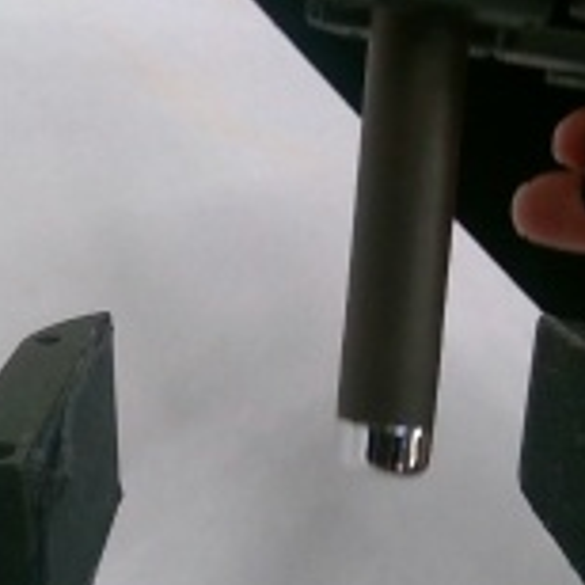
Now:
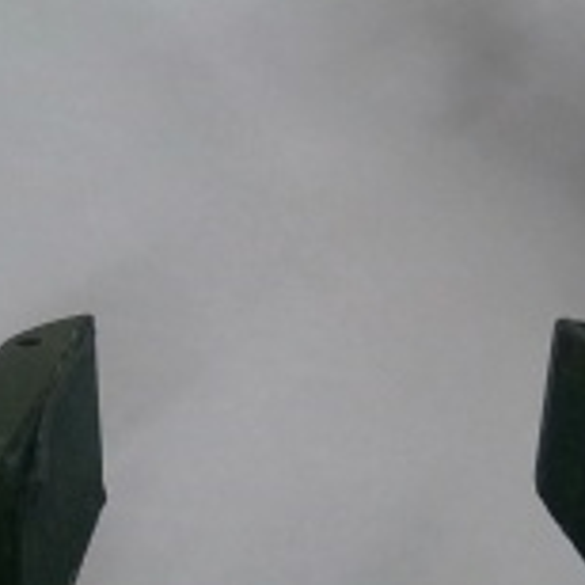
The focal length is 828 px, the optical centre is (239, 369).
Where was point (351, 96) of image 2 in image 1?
out of view
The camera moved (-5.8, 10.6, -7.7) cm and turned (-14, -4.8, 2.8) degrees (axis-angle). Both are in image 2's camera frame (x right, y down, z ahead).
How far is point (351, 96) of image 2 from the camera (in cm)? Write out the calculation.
Same point in image 1: out of view, so can't triangulate
Depth by eye ≈ 25.4 cm
